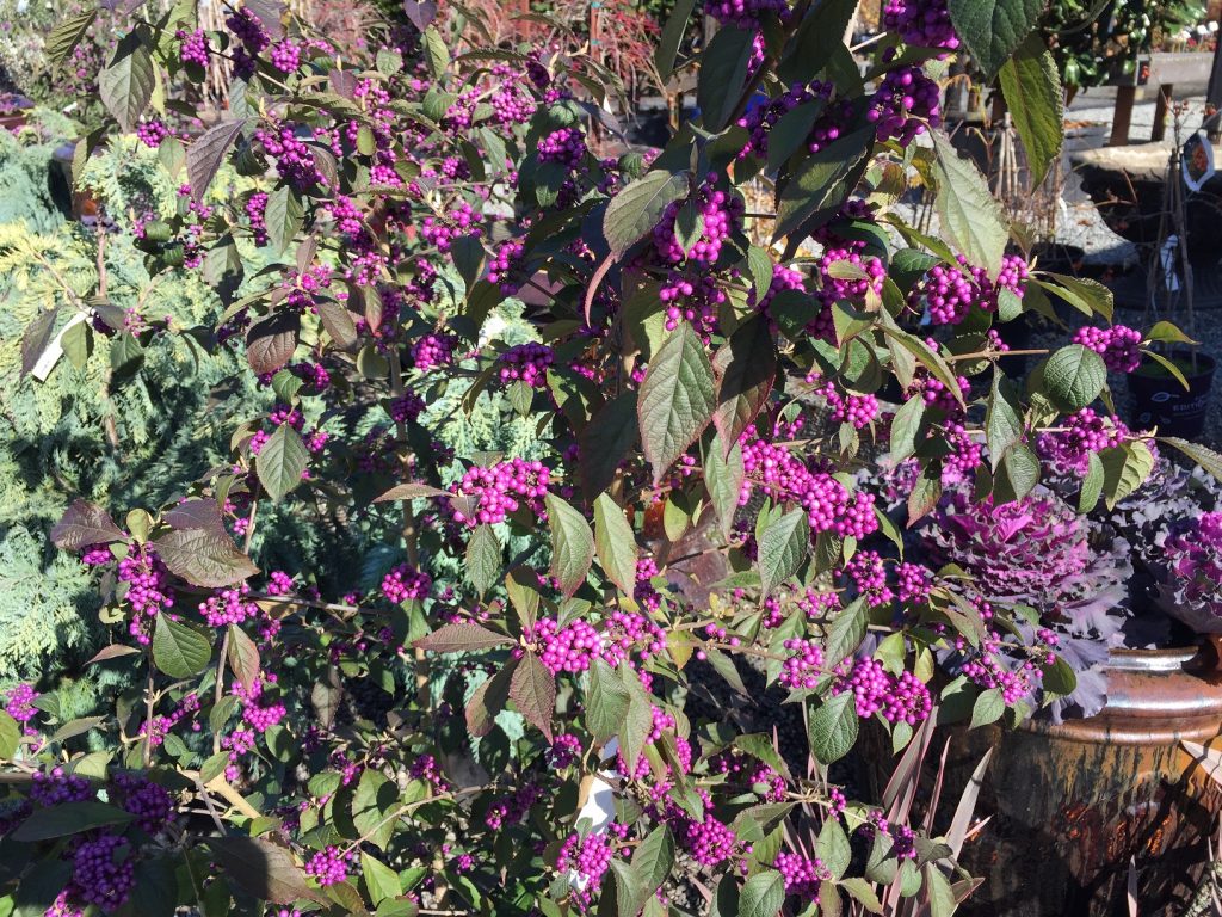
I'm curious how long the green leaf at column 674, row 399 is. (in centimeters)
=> 8.4
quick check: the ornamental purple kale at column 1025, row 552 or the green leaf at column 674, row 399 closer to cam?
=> green leaf
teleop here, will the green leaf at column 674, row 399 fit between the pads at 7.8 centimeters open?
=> Yep
